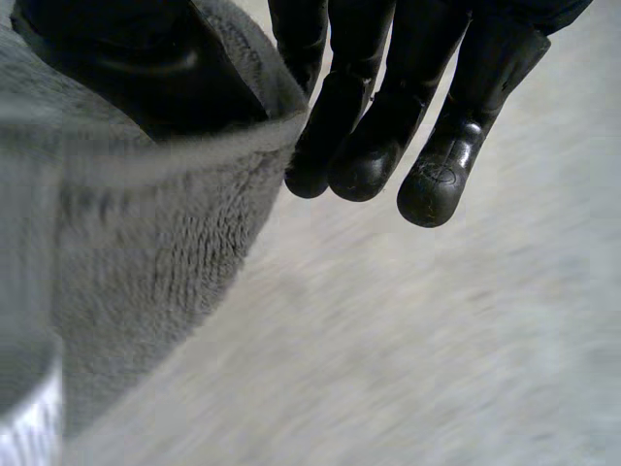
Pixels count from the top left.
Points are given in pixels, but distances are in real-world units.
How far off is pixel 165,433 from pixel 200,350? Approx. 11.2 cm
Estimate the camera's range to pixel 165,433. Approx. 50.6 cm
What's the as-the-crow-flies distance from pixel 184,400 to pixel 148,388? Approx. 5.1 cm
